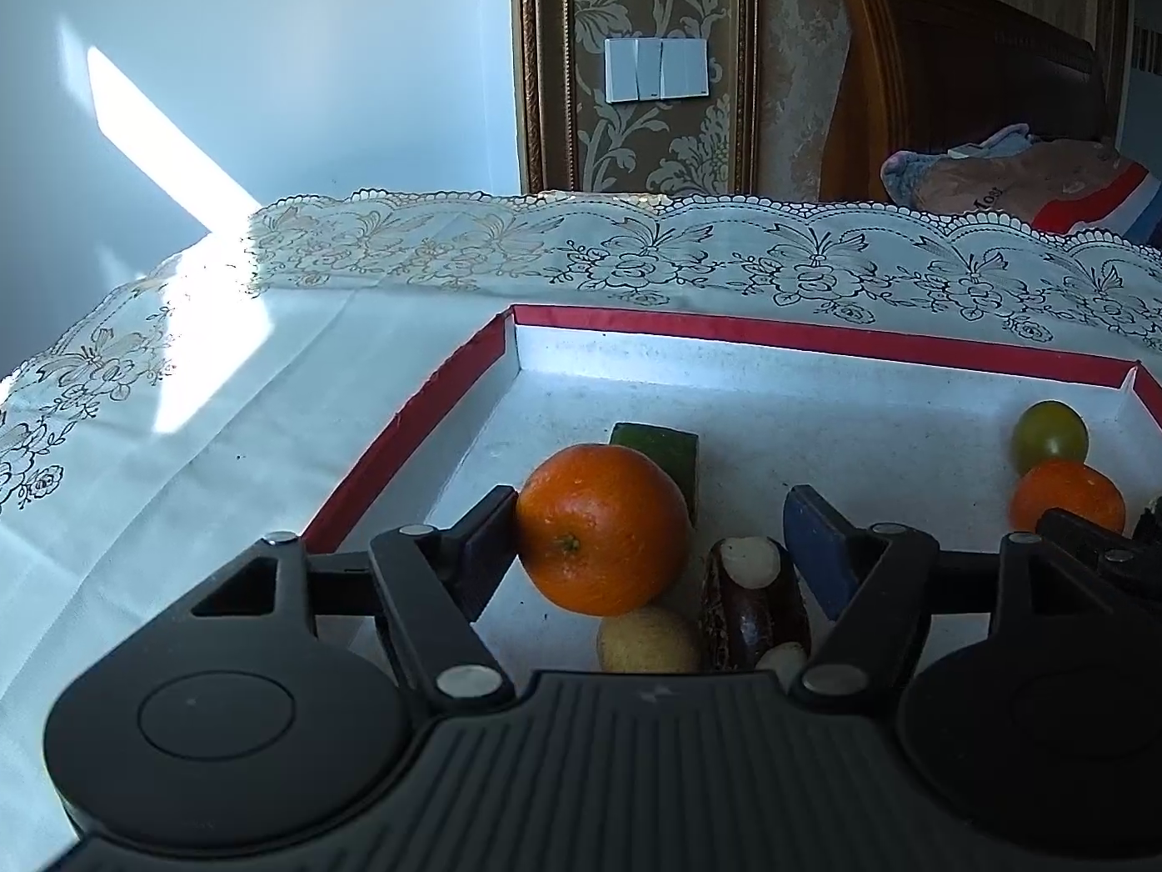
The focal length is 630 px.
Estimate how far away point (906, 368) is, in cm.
26.1
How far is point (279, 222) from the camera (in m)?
0.526
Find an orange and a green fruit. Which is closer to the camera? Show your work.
Orange: pixel (602, 521), depth ≈ 12.9 cm
Green fruit: pixel (1051, 431), depth ≈ 20.1 cm
Comparison: 12.9 < 20.1
Closer: orange
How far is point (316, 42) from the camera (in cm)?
60.4
